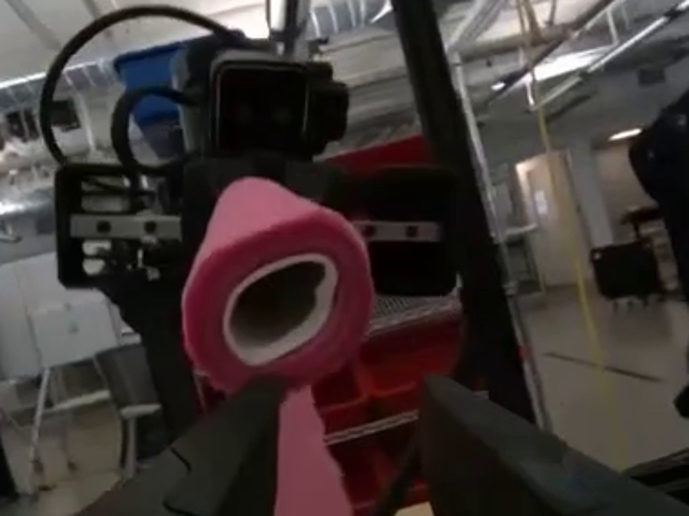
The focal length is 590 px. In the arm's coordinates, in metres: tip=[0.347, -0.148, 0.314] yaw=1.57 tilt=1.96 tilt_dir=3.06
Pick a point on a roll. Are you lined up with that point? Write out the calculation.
Roll: pixel (279, 293)
Where the gripper would land, going straight down: (354, 402)
Error right in the picture ≈ -0.010 m
Error up in the picture ≈ 0.008 m
Picture right, in the arm's axes = (cos(yaw), sin(yaw)) = (cos(1.57), sin(1.57)) = (0.001, 1.000)
Picture up, in the arm's axes = (-sin(yaw), cos(yaw)) = (-1.000, 0.001)
Move = error right × picture right + error up × picture up = -0.010 × (0.001, 1.000) + 0.008 × (-1.000, 0.001) = (-0.008, -0.010) m
New position = tip + move = (0.347, -0.148) + (-0.008, -0.010) = (0.339, -0.158) m
Distance to move = √((-0.008)² + (-0.010)²) = 0.013 m
Lined up (within 0.02 m)? 0.013 < 0.02, so yes
